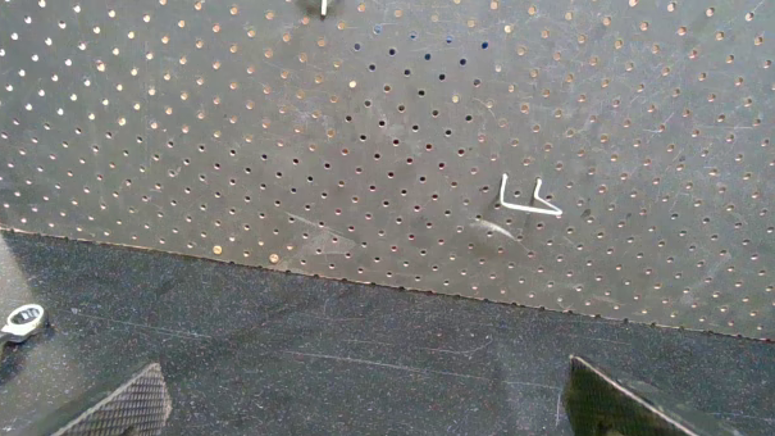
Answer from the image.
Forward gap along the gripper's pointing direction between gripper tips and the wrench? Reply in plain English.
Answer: Something like 14.7 centimetres.
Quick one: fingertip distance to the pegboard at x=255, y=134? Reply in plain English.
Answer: 27.4 centimetres, roughly.
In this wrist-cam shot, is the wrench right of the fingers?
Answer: no
